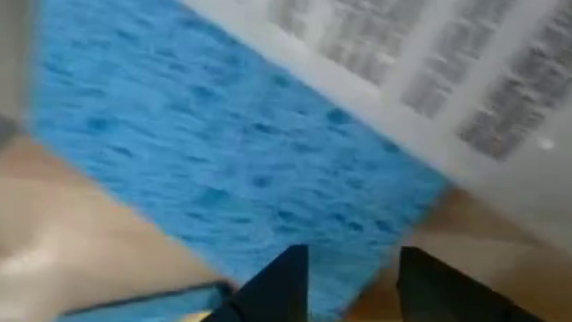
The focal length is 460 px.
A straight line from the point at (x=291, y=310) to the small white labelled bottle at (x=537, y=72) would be 5 centimetres long.
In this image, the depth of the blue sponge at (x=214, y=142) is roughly 10 centimetres.
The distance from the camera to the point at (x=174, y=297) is 15 centimetres.
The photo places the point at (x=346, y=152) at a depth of 9 centimetres.
